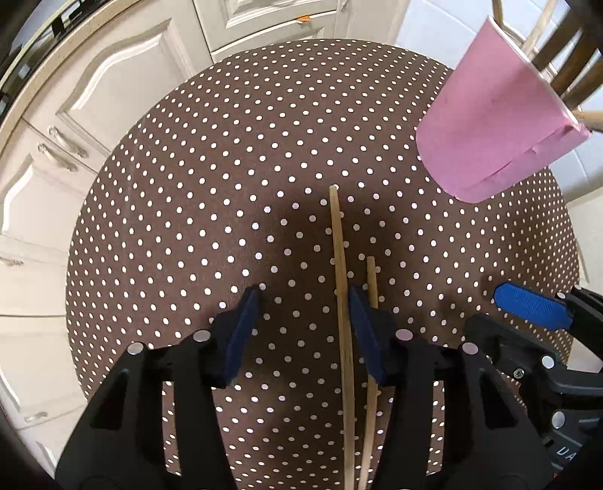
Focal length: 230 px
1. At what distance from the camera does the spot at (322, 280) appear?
approx. 0.121 metres
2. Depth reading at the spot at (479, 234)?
approx. 0.128 metres
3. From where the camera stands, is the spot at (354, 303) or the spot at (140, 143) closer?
the spot at (354, 303)
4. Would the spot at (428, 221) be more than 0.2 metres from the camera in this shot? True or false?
false
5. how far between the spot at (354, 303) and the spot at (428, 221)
approx. 0.070 metres
